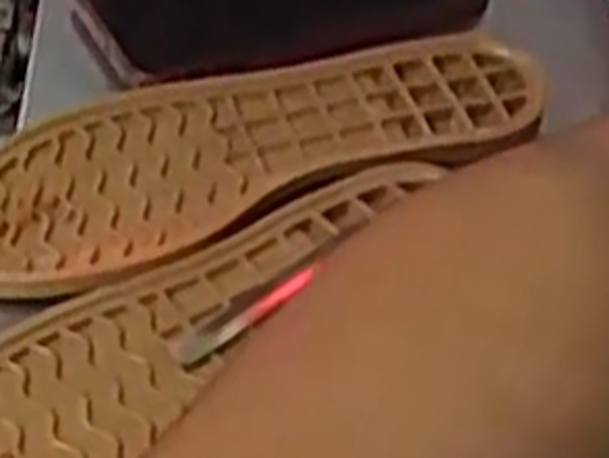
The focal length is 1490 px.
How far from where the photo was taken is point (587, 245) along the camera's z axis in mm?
398

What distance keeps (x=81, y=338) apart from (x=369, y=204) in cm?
11.8

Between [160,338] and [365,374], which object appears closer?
[365,374]

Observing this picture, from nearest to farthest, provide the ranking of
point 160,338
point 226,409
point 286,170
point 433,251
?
point 226,409
point 433,251
point 160,338
point 286,170

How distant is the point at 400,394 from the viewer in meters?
0.366

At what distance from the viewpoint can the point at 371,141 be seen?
1.816 ft

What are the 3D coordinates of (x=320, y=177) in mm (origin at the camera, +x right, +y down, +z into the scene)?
(5, -18, 533)

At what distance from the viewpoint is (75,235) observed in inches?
20.49

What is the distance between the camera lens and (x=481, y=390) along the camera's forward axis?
0.372 metres

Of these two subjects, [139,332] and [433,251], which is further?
[139,332]

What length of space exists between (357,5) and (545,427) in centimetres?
30.2

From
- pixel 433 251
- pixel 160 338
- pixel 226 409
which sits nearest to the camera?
pixel 226 409

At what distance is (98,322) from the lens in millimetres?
491

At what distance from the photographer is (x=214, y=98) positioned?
0.570m

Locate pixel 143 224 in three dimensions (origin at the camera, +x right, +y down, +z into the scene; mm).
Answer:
(-56, -1, 523)

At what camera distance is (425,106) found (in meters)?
0.574

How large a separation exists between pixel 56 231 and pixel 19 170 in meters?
0.034

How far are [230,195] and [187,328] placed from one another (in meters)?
0.064

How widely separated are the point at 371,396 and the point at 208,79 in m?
0.238

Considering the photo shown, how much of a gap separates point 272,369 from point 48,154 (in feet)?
0.712

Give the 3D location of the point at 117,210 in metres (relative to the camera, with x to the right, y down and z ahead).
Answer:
(-0.067, -0.007, 0.529)

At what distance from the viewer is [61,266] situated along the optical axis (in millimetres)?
508
